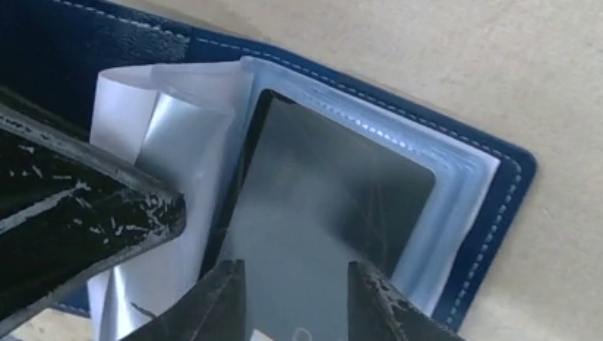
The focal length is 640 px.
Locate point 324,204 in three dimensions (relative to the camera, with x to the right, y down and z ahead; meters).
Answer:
(0.006, 0.009, 0.175)

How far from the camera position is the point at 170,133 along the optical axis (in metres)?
0.16

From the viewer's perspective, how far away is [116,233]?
153mm

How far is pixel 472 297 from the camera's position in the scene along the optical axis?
0.575ft

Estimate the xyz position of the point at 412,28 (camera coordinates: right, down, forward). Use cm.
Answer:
(2.9, -3.7, 16.7)

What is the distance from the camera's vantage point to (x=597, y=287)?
0.542ft

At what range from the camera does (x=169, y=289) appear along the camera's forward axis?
0.582 feet

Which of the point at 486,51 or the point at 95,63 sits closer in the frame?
the point at 486,51

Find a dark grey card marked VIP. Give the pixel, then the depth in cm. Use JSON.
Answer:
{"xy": [328, 212], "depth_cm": 17.5}

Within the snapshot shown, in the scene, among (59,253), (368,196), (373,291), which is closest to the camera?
(373,291)

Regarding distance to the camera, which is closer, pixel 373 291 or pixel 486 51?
pixel 373 291

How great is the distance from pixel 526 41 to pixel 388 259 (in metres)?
0.07

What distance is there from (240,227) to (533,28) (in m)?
0.10

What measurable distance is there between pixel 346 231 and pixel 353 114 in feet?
0.11

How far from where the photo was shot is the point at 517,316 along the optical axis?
0.575 feet

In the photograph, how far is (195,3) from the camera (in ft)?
0.62

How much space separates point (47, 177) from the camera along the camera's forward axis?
0.14m

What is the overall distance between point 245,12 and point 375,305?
0.344ft
